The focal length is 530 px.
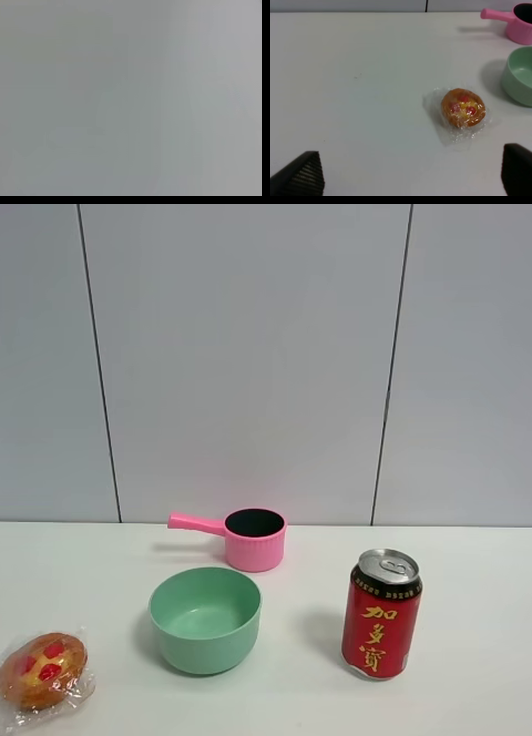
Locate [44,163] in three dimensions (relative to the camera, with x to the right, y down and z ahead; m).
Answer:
(-0.056, 0.043, 0.343)

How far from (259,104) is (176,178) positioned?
0.281 ft

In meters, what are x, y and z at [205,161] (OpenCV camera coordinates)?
(0.048, 0.041, 0.345)

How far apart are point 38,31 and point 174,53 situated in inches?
4.31

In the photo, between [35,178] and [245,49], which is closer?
[35,178]

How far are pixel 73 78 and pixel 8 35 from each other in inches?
2.79

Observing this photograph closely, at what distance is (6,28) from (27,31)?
0.057 feet

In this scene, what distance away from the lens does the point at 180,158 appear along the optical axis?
0.346 metres

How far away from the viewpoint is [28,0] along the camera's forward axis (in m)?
0.448

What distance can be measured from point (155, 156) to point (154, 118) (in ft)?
0.103

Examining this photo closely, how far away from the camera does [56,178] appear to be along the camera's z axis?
1.103ft

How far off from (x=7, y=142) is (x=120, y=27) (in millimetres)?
134

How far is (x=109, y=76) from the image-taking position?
1.287ft

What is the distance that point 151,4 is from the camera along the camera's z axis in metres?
0.444

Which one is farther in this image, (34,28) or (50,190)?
(34,28)

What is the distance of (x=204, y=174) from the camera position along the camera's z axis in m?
0.339

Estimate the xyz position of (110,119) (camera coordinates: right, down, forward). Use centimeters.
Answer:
(-1.4, 1.5, 36.7)

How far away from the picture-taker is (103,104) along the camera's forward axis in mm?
375

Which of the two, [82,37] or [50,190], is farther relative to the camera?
[82,37]

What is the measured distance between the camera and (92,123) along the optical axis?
36.4 cm

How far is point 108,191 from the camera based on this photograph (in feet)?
1.083
